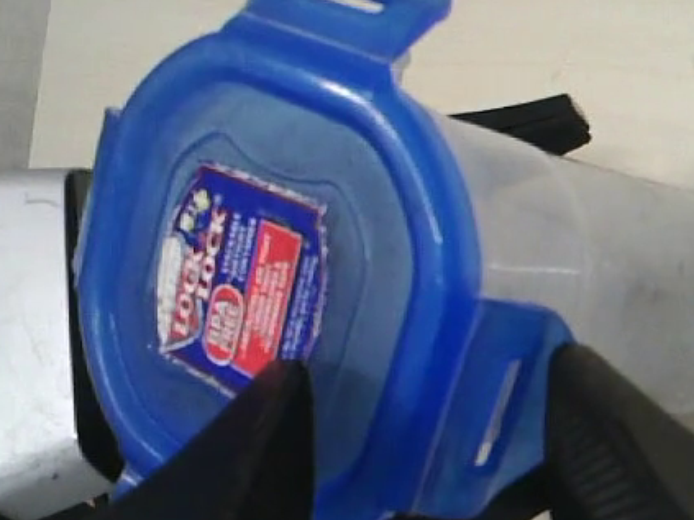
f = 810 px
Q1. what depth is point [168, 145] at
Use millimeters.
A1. 146mm

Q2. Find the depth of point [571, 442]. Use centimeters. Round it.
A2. 10cm

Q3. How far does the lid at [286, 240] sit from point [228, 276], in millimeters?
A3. 16mm

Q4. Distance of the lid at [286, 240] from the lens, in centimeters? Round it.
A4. 13cm

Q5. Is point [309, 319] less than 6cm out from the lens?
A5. no

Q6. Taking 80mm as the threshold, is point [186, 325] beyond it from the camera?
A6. yes

